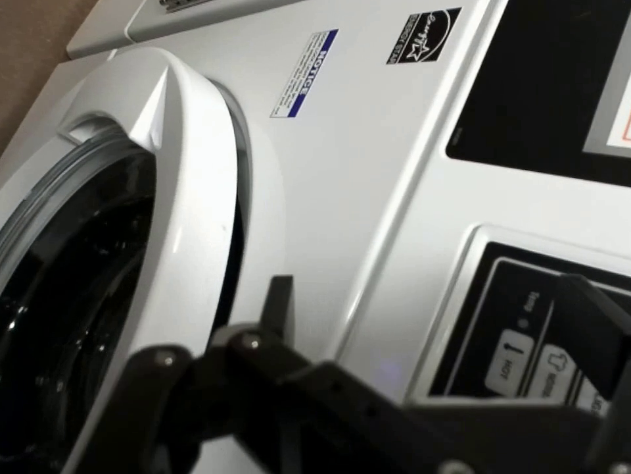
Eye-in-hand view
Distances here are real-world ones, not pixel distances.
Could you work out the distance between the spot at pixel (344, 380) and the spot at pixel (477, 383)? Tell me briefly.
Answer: Somewhere around 9.9 centimetres.
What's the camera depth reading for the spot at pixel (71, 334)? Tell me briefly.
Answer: 48.0 centimetres.
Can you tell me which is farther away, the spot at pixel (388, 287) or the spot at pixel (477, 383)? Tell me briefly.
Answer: My answer is the spot at pixel (388, 287).
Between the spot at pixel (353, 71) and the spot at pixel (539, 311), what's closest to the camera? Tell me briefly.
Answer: I'd say the spot at pixel (539, 311).
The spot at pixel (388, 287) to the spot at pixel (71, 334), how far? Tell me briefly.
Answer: It's about 38.9 centimetres.
